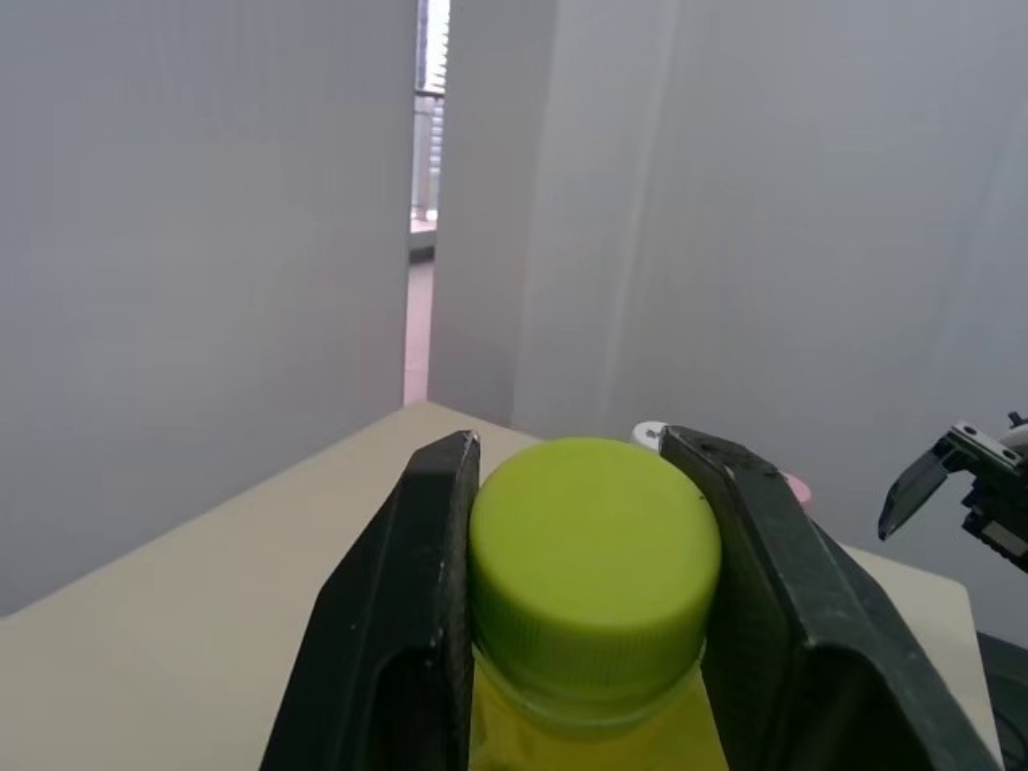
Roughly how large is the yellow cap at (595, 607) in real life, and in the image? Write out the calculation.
Actual span ≈ 3.3 cm
Edge pixels: (595, 439), (595, 704)
Apparent span = 704 - 439 = 265 px
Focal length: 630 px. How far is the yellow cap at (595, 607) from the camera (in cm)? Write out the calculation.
Distance from the camera = focal length * actual span / apparent span = 630 * 3.3 / 265 = 7.8 cm
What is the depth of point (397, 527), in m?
0.066
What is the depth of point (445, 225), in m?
1.014
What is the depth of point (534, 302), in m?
0.976
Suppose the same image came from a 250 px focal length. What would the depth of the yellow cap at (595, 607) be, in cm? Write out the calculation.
Distance from the camera = focal length * actual span / apparent span = 250 * 3.3 / 265 = 3.1 cm
